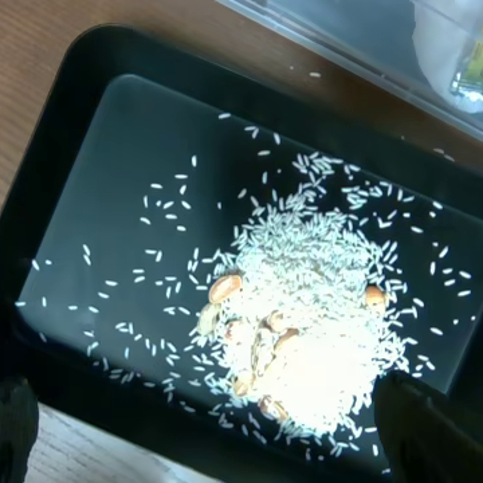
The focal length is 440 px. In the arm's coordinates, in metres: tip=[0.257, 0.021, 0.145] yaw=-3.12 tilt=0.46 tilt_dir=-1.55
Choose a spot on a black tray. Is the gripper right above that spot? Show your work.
Black tray: at (138, 99)
Where the gripper would land: (198, 303)
Gap right in the image ≈ -0.035 m
Gap up in the image ≈ 0.116 m
Image right, in the arm's axes = (cos(yaw), sin(yaw)) = (cos(-3.12), sin(-3.12)) = (-1.000, -0.022)
Image up, in the arm's axes = (-sin(yaw), cos(yaw)) = (0.022, -1.000)
Move = gap right × image right + gap up × image up = -0.035 × (-1.000, -0.022) + 0.116 × (0.022, -1.000) = (0.038, -0.115) m
New position = tip + move = (0.257, 0.021) + (0.038, -0.115) = (0.295, -0.094) m
Distance to move = √(0.038² + (-0.115)²) = 0.121 m
Lined up (within 0.02 m)? 0.121 ≥ 0.02, so no
